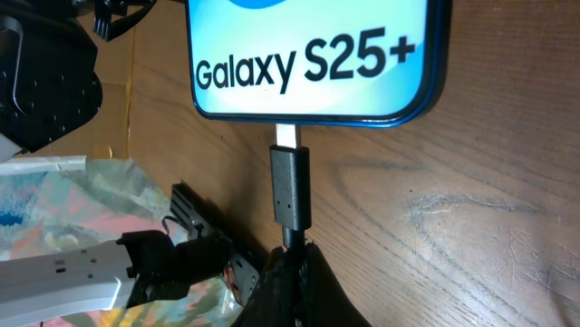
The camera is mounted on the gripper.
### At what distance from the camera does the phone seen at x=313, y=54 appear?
6.5 centimeters

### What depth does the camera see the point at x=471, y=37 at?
22.1 centimeters

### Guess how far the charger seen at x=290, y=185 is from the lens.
8.5 centimeters

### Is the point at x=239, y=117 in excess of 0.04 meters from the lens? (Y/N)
Y

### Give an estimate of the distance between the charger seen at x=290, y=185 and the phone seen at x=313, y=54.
3.7 centimeters

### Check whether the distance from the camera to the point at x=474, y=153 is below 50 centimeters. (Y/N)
Y

